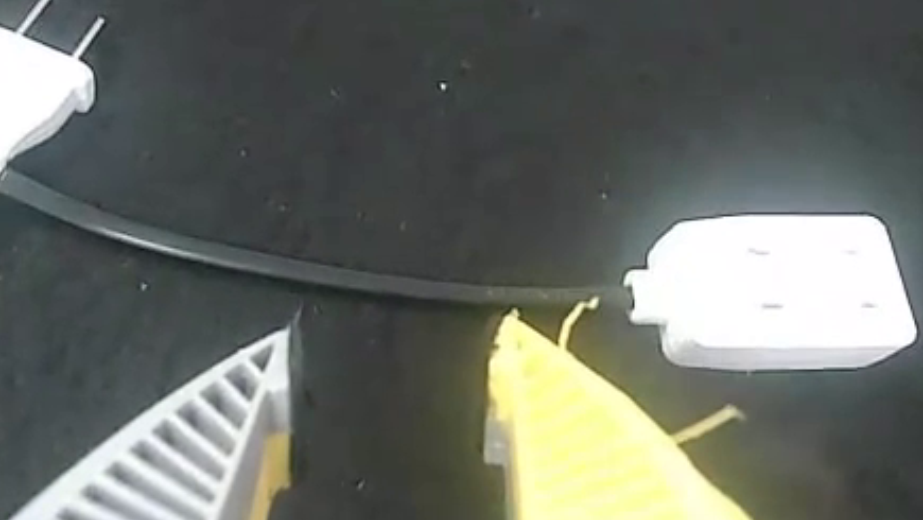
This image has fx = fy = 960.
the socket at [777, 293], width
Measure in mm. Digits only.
33
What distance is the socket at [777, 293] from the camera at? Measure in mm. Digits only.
205
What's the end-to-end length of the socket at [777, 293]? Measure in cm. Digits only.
5.8
